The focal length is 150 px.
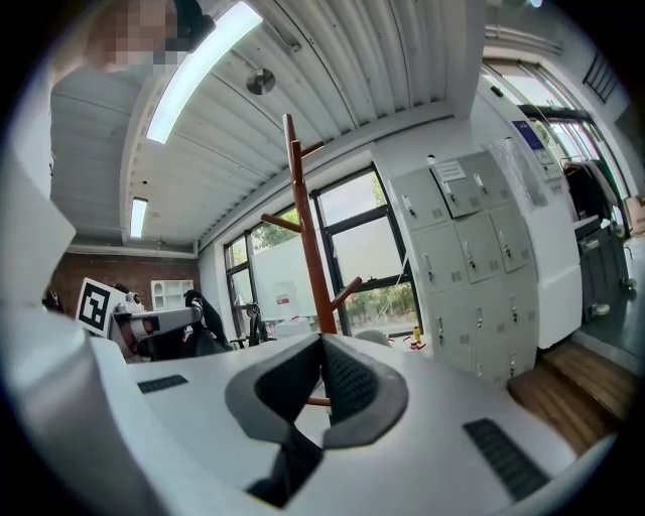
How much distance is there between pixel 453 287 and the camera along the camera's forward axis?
32.53 inches

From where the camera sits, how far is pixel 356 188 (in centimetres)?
201.2

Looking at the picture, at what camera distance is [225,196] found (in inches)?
87.28

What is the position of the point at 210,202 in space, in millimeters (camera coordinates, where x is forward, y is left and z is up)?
(2210, 1995, 991)

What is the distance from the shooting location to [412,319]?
1609 millimetres

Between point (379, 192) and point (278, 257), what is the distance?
1.868 m

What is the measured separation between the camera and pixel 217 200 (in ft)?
7.317

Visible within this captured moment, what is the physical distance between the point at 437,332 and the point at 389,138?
2.118 meters

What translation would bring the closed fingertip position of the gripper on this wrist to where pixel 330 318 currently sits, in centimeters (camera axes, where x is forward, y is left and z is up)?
(17.7, -1.8, -6.4)

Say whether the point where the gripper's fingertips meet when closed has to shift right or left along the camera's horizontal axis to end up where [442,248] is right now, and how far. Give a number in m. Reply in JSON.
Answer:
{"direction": "right", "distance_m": 0.804}

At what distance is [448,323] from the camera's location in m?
0.818

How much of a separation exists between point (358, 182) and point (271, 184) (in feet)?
4.284

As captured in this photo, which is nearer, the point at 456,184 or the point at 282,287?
the point at 456,184

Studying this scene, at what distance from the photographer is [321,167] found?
188.3 centimetres

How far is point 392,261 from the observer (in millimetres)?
1728

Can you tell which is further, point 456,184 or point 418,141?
point 418,141

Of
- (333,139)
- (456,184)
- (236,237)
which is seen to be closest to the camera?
(456,184)

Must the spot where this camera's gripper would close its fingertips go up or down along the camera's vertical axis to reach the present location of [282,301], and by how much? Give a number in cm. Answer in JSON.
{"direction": "down", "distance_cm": 45.5}

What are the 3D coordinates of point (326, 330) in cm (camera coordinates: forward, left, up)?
(27.9, -0.4, -13.9)

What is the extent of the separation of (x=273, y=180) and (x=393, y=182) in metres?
1.818

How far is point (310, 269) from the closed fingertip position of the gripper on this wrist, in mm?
197

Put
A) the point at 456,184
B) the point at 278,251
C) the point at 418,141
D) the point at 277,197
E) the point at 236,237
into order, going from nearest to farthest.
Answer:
the point at 456,184, the point at 418,141, the point at 277,197, the point at 278,251, the point at 236,237

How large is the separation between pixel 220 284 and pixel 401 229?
3591 millimetres

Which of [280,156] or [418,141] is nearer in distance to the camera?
[418,141]

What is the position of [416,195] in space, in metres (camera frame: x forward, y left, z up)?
(0.959, -0.671, 0.462)

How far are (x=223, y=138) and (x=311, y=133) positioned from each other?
105.5 centimetres

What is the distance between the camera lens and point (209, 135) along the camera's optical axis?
3.808 feet
